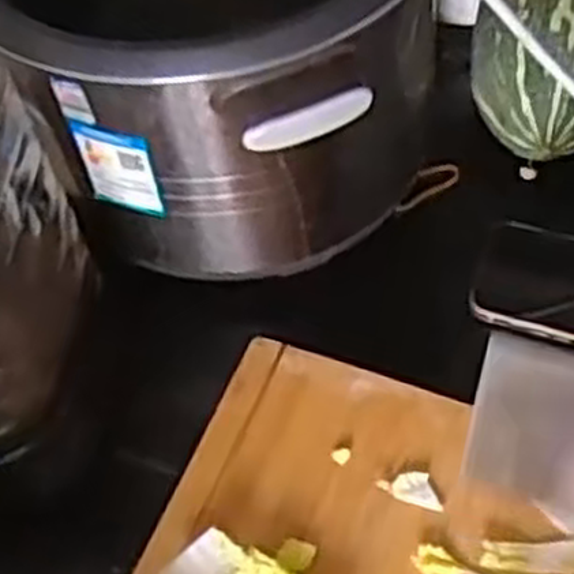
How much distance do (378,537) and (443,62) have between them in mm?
377

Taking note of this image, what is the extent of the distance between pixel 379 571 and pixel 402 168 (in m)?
0.249

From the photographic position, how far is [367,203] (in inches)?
26.28

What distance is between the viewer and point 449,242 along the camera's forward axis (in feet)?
2.379

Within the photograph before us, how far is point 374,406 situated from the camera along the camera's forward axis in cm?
58.8

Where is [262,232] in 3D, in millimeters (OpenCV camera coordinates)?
(-14, -32, 601)

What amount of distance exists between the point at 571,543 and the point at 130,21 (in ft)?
1.377

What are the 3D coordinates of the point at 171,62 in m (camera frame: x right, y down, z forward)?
(-0.054, -0.104, 0.475)

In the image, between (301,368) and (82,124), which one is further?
(301,368)

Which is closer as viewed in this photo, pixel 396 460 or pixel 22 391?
pixel 22 391

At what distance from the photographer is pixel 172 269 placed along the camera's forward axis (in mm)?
634

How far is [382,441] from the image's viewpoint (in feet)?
1.898

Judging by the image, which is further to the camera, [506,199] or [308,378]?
[506,199]

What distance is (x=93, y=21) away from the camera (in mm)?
665

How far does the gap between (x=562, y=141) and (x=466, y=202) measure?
92 mm

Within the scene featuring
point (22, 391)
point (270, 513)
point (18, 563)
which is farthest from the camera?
point (18, 563)

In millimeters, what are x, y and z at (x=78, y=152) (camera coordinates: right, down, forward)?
(-114, -75, 571)

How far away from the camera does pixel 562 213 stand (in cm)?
69.2

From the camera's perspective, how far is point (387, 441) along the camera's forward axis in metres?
0.579

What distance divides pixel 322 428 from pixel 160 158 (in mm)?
175

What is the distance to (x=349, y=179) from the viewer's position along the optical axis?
0.658m

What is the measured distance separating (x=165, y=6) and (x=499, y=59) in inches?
8.84

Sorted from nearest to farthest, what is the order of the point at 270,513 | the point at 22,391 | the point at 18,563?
the point at 22,391 → the point at 270,513 → the point at 18,563
